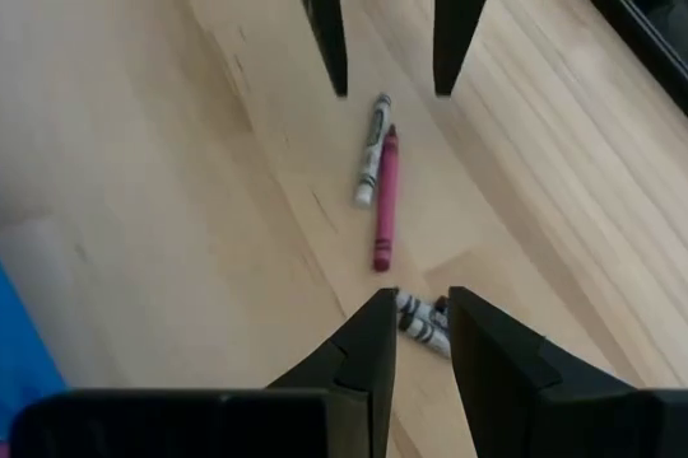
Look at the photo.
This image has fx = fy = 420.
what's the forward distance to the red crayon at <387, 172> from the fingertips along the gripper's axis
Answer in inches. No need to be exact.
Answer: 5 inches
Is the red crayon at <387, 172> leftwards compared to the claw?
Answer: yes
